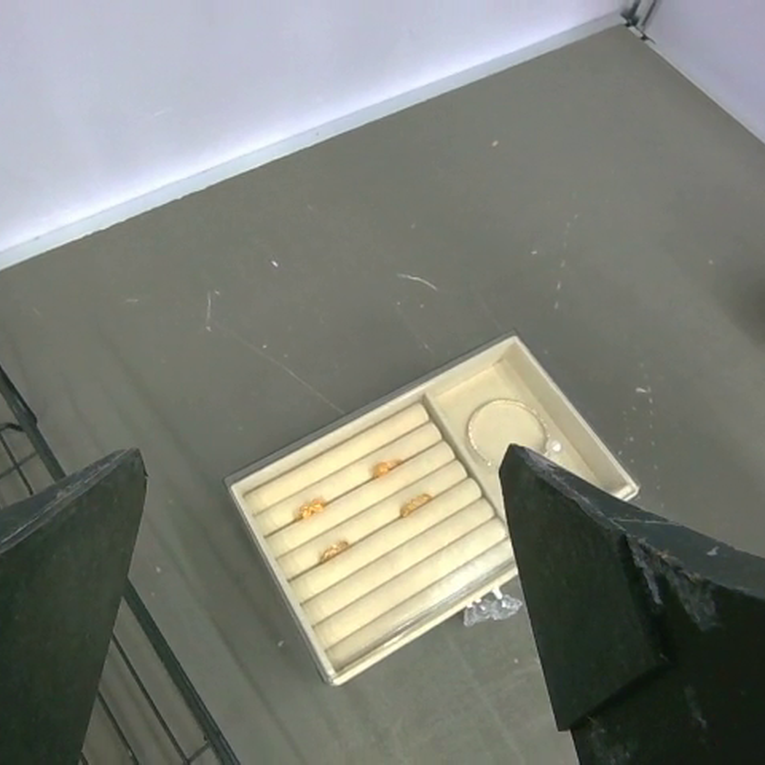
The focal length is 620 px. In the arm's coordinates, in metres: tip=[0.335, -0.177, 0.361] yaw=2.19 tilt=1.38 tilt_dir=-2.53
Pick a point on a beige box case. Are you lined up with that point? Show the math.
Beige box case: at (376, 521)
Where the gripper would land if it went straight down: (317, 621)
Gap right in the image: about 0.038 m
Gap up in the image: about 0.060 m
Image right, in the arm's axes = (cos(yaw), sin(yaw)) = (cos(2.19), sin(2.19)) = (-0.580, 0.814)
Image up, in the arm's axes = (-sin(yaw), cos(yaw)) = (-0.814, -0.580)
Move = gap right * image right + gap up * image up = 0.038 * (-0.580, 0.814) + 0.060 * (-0.814, -0.580) = (-0.071, -0.004) m
New position = tip + move = (0.335, -0.177) + (-0.071, -0.004) = (0.264, -0.181) m
Length of the move = sqrt((-0.071)^2 + (-0.004)^2) = 0.071 m
Lined up (within 0.02 m)? 0.071 >= 0.02, so no
